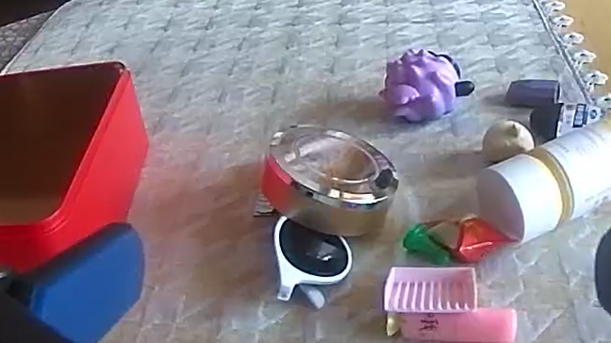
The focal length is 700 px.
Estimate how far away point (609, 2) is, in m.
0.641
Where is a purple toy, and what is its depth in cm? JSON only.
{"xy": [422, 85], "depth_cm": 45.8}
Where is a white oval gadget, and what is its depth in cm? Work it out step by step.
Pixel: (309, 259)
Edges: (274, 253), (343, 282)
Apparent span = √((343 − 274)² + (282 − 253)²) = 75 px
Actual span ≈ 3.8 cm
Distance from the camera = focal length × actual span ÷ apparent span = 700 × 3.8 ÷ 75 = 35.5 cm
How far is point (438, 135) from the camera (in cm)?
46.6
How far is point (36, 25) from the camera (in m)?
0.726
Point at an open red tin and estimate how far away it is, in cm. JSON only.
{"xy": [97, 160], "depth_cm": 37.2}
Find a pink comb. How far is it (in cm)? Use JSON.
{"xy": [432, 289], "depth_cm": 31.7}
